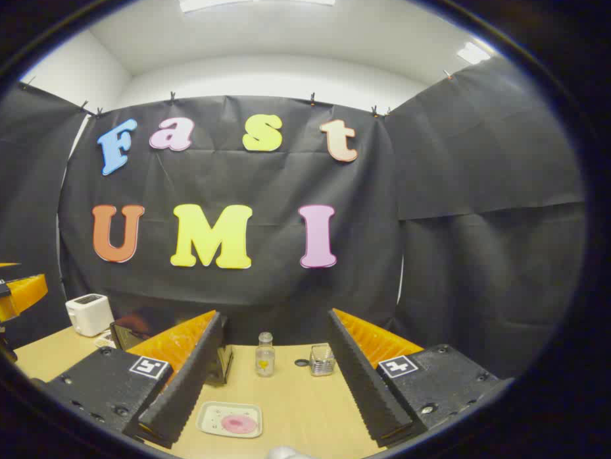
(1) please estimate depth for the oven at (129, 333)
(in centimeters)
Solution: ~35.4 centimeters
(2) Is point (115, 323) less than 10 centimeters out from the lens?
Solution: no
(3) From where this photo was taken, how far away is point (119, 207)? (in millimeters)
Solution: ~650 millimeters
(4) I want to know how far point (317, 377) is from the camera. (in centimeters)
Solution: ~50.5 centimeters
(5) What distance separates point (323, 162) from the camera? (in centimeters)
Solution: ~100.0 centimeters
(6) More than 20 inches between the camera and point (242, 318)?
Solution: yes
